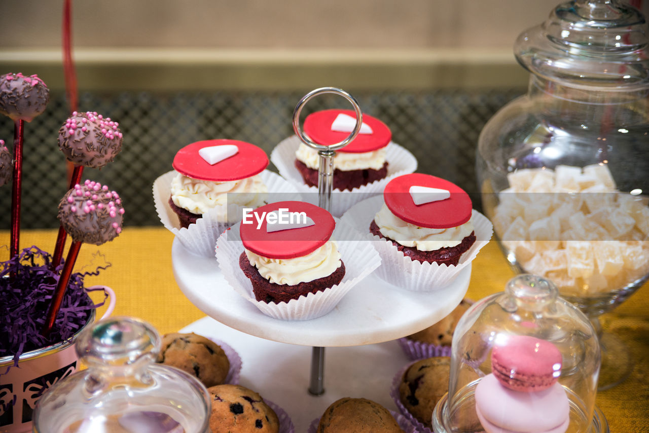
Operator: Before I go further, how long is the white cupcake liner at (312, 302)?
Robot: About 0.112 meters.
Operator: Can I get the width of the cupcake at (421, 230)?
Robot: About 0.087 meters.
Operator: What's the overall length of the white frosting swirl at (419, 233)?
Robot: About 0.069 meters.
